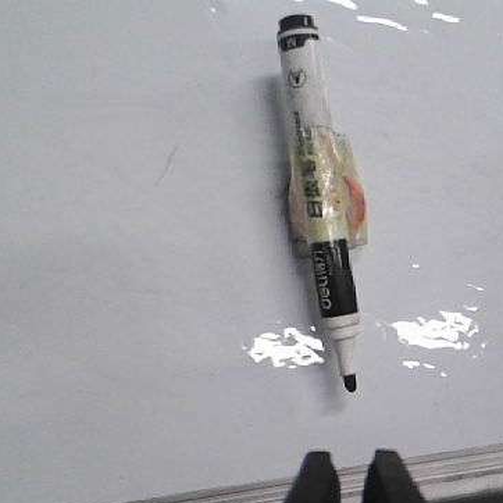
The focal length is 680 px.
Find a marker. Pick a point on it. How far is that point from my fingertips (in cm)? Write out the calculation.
Where the fingertips would meet: at (351, 500), depth ≈ 11.6 cm
Marker: at (317, 177), depth ≈ 24.5 cm
Ahead = object depth - fingertip depth = 24.5 - 11.6 = 12.9 cm
Right of the fingertips ≈ -1.3 cm
Down from the fingertips ≈ -7.9 cm
Distance = √(ahead² + right² + down²) = √(12.9² + (-1.3)² + (-7.9)²) = 15.2 cm
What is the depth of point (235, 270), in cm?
26.4
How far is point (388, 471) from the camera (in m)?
0.103
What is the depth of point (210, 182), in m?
0.263
